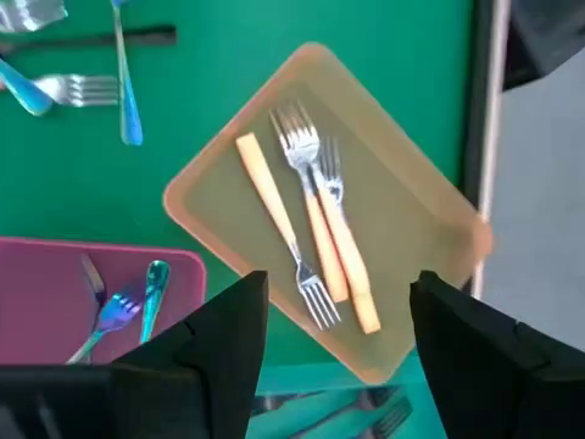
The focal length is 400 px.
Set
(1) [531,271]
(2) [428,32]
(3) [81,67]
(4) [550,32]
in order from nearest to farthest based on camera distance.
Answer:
(3) [81,67], (2) [428,32], (4) [550,32], (1) [531,271]

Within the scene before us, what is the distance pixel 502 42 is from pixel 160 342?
1.574 ft

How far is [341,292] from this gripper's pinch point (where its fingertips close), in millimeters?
298

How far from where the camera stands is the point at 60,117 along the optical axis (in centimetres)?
34.4

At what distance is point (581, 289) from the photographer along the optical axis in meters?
1.507

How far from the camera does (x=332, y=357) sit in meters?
0.412

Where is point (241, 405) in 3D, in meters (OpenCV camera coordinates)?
(-0.010, 0.038, 0.080)

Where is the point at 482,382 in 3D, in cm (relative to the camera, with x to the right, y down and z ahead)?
(3.4, 2.9, 6.9)

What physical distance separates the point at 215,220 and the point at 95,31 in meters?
0.193

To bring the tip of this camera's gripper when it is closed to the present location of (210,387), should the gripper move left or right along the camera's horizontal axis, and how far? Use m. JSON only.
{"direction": "left", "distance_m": 0.026}

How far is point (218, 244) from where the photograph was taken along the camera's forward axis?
378mm

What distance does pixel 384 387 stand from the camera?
412mm

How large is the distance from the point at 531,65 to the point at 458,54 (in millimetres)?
452

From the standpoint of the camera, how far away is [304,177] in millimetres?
387

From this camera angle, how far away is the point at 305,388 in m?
0.387

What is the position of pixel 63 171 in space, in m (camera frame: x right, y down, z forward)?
(-0.198, -0.042, 0.347)

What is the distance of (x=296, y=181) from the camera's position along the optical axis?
39.0cm

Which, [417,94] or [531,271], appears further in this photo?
[531,271]

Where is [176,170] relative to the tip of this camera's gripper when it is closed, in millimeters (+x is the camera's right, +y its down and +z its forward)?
(-121, -65, 259)

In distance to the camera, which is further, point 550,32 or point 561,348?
point 550,32

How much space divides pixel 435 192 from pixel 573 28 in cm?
64.2

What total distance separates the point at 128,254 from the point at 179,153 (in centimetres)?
10.3

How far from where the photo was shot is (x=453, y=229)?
0.406m

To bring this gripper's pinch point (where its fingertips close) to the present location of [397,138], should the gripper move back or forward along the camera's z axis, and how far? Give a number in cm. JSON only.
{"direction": "forward", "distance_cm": 25.6}

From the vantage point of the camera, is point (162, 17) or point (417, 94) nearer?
point (162, 17)

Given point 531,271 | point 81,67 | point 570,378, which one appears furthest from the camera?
point 531,271

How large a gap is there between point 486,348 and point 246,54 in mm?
364
